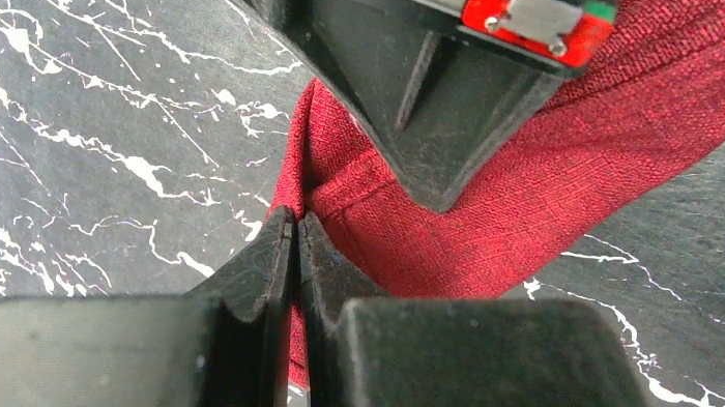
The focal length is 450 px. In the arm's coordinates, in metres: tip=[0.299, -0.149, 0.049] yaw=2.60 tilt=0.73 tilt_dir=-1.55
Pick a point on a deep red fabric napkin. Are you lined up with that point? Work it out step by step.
Deep red fabric napkin: pixel (632, 121)
Where the gripper would land if it went straight down: (337, 183)
Gap right in the image: about 0.089 m
Gap up in the image: about 0.037 m
Image right, in the arm's axes = (cos(yaw), sin(yaw)) = (cos(2.60), sin(2.60)) = (-0.857, 0.516)
Image up, in the arm's axes = (-sin(yaw), cos(yaw)) = (-0.516, -0.857)
Move = gap right * image right + gap up * image up = 0.089 * (-0.857, 0.516) + 0.037 * (-0.516, -0.857) = (-0.095, 0.014) m
Target = tip + move = (0.299, -0.149) + (-0.095, 0.014) = (0.204, -0.135) m
Length of the move = sqrt((-0.095)^2 + 0.014^2) = 0.096 m
Lined up (within 0.02 m)? 0.096 >= 0.02, so no
